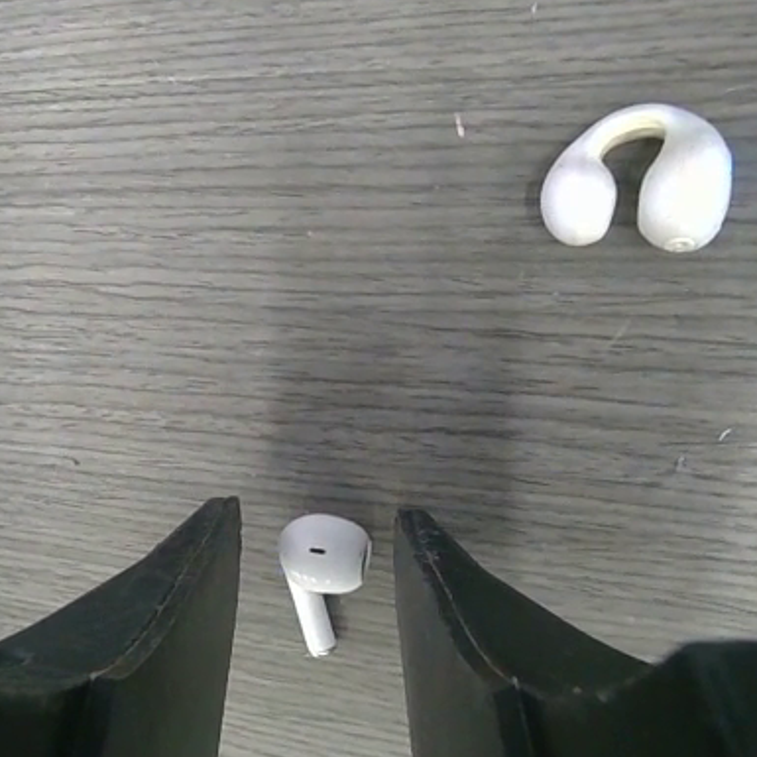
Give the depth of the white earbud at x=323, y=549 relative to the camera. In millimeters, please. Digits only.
150
